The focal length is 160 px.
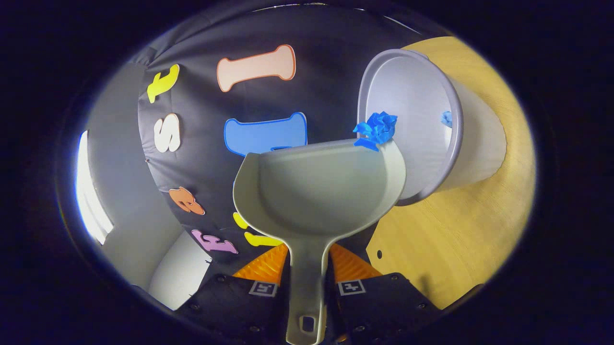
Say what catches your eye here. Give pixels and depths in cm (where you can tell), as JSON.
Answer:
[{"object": "garbage bin", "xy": [475, 129]}, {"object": "dark blue wad", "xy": [376, 128]}, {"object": "dustpan", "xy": [321, 191], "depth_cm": 16.5}]

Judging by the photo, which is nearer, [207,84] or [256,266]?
[256,266]

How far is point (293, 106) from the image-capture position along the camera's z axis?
47.2 cm

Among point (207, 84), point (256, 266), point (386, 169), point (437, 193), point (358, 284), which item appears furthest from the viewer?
point (207, 84)

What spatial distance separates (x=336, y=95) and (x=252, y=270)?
0.545 m

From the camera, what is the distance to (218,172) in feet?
1.940

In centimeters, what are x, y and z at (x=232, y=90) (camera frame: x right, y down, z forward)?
(-28.4, -37.0, 44.4)

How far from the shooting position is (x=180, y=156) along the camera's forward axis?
566mm

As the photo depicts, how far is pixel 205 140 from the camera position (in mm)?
532

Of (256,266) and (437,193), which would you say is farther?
(437,193)

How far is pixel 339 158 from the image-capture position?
0.176 m

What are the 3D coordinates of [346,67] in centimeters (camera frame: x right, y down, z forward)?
(13.1, -42.4, 39.0)

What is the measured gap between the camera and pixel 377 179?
15.4cm

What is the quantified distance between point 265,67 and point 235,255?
120.9 cm

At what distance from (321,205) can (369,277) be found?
98 millimetres

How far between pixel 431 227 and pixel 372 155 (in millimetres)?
331

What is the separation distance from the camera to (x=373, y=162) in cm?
16.3

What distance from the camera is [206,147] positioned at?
0.546 metres
